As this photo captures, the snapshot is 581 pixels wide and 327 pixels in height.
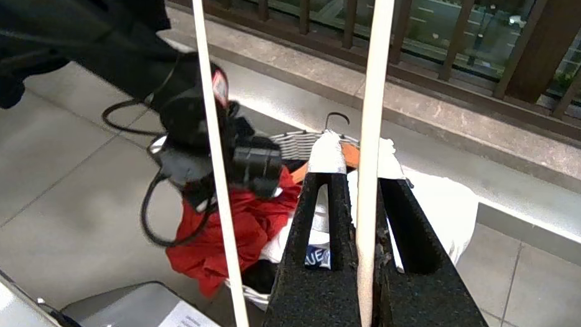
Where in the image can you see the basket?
[290, 143]

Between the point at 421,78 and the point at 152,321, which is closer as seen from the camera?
the point at 152,321

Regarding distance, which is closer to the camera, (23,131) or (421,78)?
(421,78)

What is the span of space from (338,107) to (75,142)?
3.014ft

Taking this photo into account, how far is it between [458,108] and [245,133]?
64.2 centimetres

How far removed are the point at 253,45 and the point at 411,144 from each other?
501mm

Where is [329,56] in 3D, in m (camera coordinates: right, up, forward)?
(0.102, 0.275, 1.032)

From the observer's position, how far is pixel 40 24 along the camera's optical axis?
0.298 metres

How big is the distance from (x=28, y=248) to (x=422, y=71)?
1.127 m

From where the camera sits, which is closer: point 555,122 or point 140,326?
point 140,326

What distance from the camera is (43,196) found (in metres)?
1.250

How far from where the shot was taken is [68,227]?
1.159m

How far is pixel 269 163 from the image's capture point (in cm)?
44.5

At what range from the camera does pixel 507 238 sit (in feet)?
3.274

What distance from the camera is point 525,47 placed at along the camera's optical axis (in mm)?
771

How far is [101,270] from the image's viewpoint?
3.454ft

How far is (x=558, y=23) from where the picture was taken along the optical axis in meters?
0.722

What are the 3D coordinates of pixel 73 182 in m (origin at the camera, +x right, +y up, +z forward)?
(-0.668, -0.058, 1.280)
